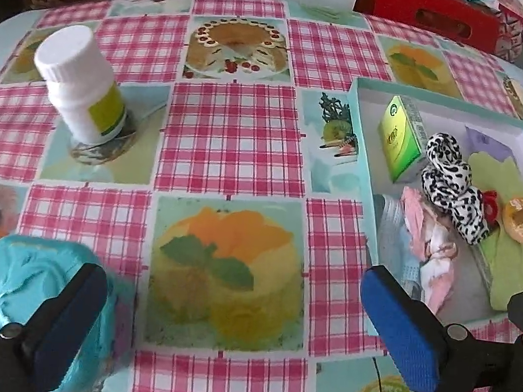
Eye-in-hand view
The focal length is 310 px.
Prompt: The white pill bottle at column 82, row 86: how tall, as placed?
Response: approx. 97 millimetres

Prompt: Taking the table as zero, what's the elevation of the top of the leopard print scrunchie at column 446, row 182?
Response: approx. 77 millimetres

